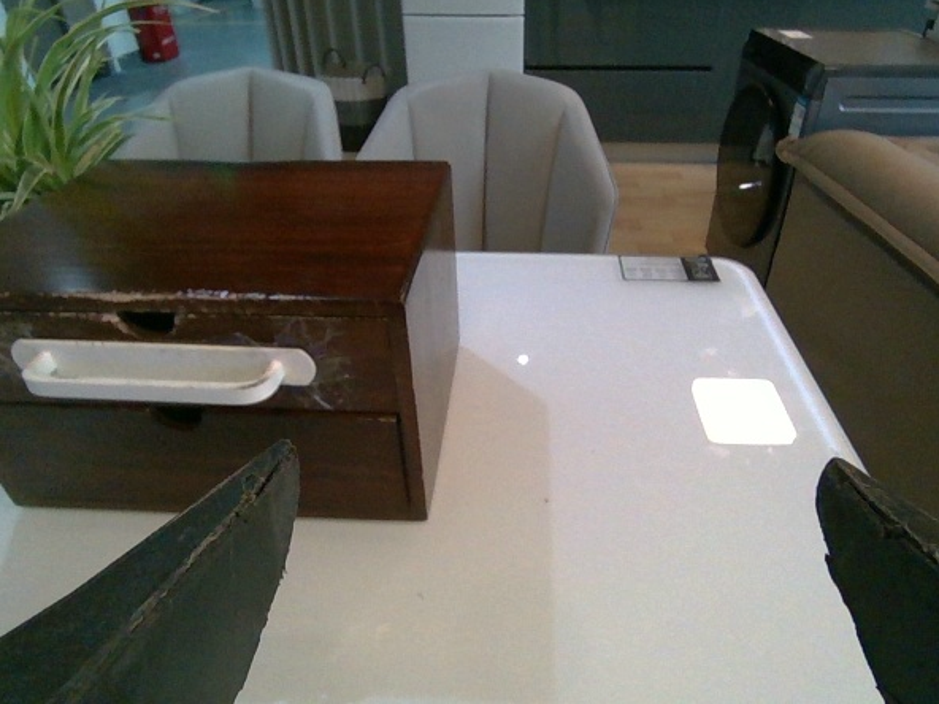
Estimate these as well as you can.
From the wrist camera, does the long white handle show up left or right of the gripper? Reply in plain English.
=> Should be left.
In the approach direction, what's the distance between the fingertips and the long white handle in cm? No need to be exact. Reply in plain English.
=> About 28 centimeters.
